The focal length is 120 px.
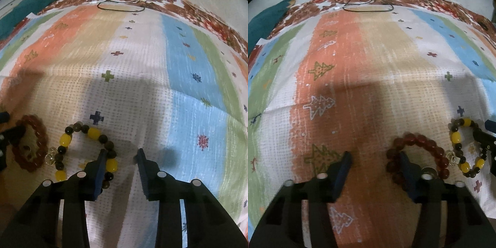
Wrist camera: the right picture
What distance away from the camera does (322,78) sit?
0.149 metres

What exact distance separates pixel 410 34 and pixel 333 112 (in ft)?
0.744

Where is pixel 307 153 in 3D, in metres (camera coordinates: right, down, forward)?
(-0.072, 0.032, 0.114)

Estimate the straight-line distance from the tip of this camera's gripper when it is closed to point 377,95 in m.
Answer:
0.072

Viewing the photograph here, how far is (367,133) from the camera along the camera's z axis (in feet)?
0.407

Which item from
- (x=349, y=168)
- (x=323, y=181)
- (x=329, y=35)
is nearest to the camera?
(x=323, y=181)

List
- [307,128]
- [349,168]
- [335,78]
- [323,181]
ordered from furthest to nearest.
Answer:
[335,78], [307,128], [349,168], [323,181]

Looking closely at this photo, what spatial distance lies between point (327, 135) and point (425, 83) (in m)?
0.141

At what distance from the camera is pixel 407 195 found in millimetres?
101

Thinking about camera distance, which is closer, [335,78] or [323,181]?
[323,181]

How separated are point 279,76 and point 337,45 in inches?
4.96

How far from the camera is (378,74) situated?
14.8cm

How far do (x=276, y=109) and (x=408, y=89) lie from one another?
19.3cm

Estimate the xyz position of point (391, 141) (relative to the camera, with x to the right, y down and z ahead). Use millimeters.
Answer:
(20, 18, 121)

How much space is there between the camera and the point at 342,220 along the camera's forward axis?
88mm

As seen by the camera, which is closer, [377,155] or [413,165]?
[413,165]

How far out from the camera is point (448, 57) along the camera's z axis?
0.537 ft

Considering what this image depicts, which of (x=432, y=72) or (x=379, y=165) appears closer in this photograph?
(x=379, y=165)

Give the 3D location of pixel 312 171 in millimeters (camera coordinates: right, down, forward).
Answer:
(-64, 50, 107)

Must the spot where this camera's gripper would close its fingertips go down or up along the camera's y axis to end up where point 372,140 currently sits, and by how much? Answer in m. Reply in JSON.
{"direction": "up", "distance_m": 0.020}

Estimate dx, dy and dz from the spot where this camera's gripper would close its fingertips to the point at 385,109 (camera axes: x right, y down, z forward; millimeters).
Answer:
(13, -53, 3)

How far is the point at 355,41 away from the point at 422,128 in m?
0.189

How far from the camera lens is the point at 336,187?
0.071 metres

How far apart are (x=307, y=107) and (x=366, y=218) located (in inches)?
5.69

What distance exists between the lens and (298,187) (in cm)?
6.5

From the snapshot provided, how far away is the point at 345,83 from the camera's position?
0.475 ft

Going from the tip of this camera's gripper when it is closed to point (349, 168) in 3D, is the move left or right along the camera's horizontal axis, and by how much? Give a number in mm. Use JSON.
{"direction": "left", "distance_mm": 23}
